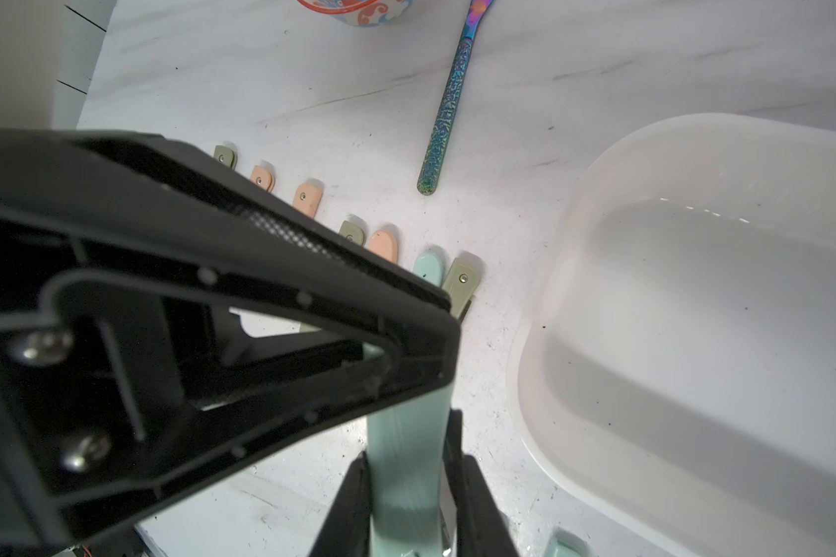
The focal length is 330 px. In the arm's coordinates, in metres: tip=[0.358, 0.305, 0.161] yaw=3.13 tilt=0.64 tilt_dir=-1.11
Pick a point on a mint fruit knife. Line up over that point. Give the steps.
Mint fruit knife: pixel (402, 485)
Where the gripper would land: (415, 478)
Gap right in the image ≈ -0.001 m
Gap up in the image ≈ 0.002 m
Image right, in the arm's axes = (cos(yaw), sin(yaw)) = (cos(3.13), sin(3.13)) = (-1.000, 0.012)
Image up, in the arm's axes = (-sin(yaw), cos(yaw)) = (-0.012, -1.000)
Move = gap right × image right + gap up × image up = -0.001 × (-1.000, 0.012) + 0.002 × (-0.012, -1.000) = (0.001, -0.002) m
Goal = tip + move = (0.358, 0.305) + (0.001, -0.002) = (0.359, 0.303) m
Length of the move = √(0.001² + (-0.002)²) = 0.002 m
Lined up before the move (within 0.02 m)? 0.002 < 0.02, so yes
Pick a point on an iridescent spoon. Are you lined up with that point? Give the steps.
Iridescent spoon: pixel (452, 98)
Where the gripper would land: (415, 478)
Gap right in the image ≈ -0.018 m (measured in the arm's xy plane; from this camera angle, the point appears right of the landing spot)
Gap up in the image ≈ 0.194 m
Image right, in the arm's axes = (cos(yaw), sin(yaw)) = (cos(3.13), sin(3.13)) = (-1.000, 0.012)
Image up, in the arm's axes = (-sin(yaw), cos(yaw)) = (-0.012, -1.000)
Move = gap right × image right + gap up × image up = -0.018 × (-1.000, 0.012) + 0.194 × (-0.012, -1.000) = (0.016, -0.194) m
Goal = tip + move = (0.358, 0.305) + (0.016, -0.194) = (0.374, 0.111) m
Length of the move = √(0.016² + (-0.194)²) = 0.195 m
Lined up (within 0.02 m)? 0.195 ≥ 0.02, so no
